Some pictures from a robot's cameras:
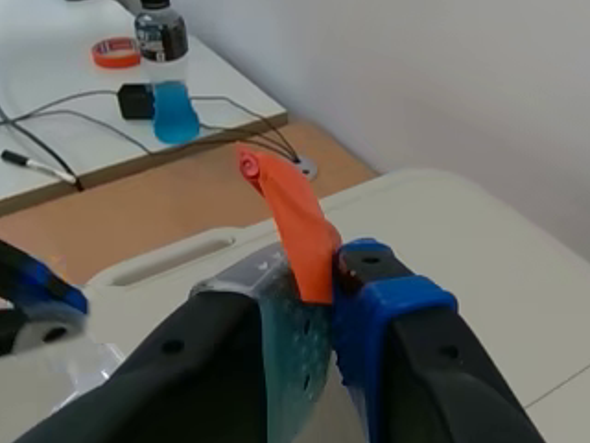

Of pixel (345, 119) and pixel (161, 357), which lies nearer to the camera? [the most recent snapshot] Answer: Pixel (161, 357) is closer.
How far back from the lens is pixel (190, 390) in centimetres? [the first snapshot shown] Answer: Pixel (190, 390) sits about 8.7 cm away.
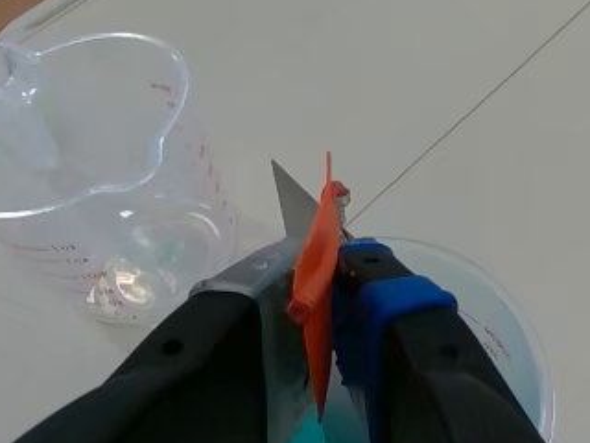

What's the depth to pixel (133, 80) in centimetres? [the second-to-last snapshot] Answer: 130.9 cm or so.
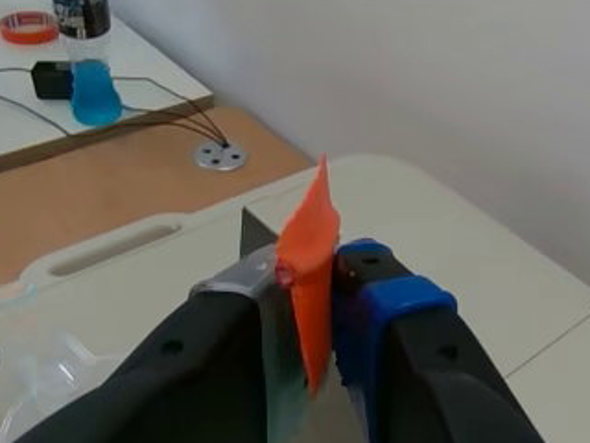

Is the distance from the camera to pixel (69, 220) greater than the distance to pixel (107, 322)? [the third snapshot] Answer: yes
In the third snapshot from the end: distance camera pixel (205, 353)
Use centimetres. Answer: Close to 9.2 cm.
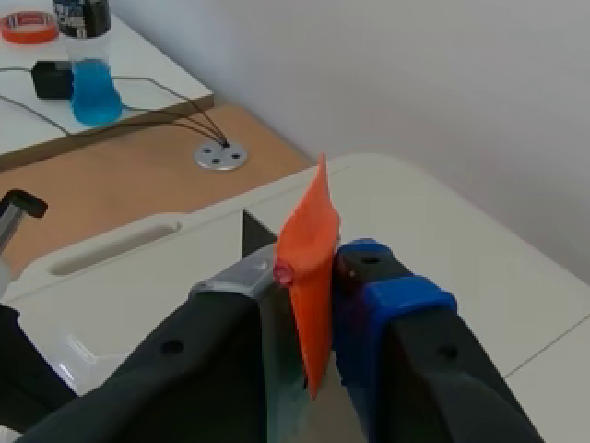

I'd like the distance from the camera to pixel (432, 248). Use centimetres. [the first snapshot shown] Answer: The camera is 58.8 cm from pixel (432, 248).
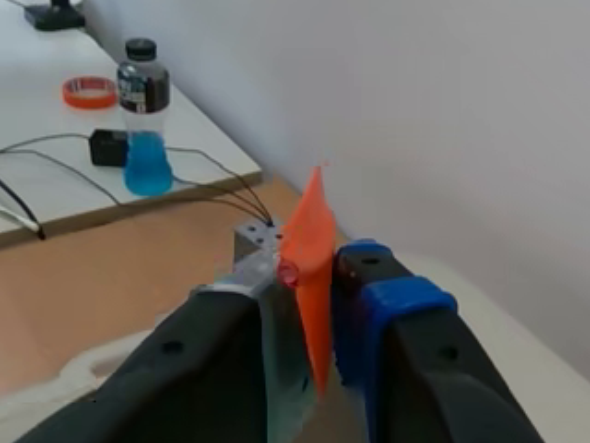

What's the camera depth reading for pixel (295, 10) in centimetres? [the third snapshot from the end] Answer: The camera is 97.1 cm from pixel (295, 10).
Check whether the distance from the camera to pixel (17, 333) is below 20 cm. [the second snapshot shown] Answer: no
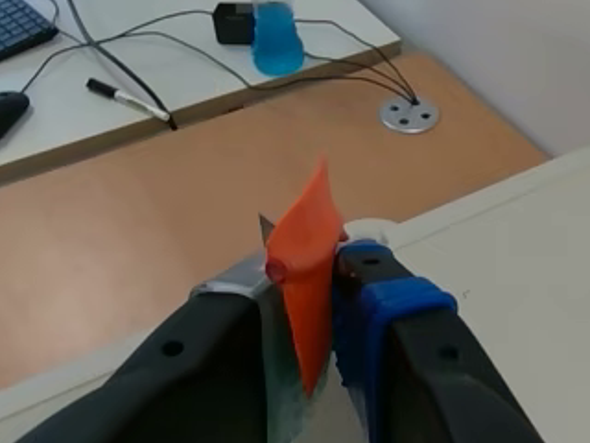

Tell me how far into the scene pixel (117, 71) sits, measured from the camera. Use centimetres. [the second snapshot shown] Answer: It's about 30.3 cm away.
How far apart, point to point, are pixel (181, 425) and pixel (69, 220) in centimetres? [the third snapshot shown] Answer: Just about 90.3 cm.
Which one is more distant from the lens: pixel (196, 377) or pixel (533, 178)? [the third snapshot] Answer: It's pixel (533, 178).
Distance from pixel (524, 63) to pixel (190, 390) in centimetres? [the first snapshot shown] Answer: 72.5 cm
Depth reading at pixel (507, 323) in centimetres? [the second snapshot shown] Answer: The depth is 21.0 cm.
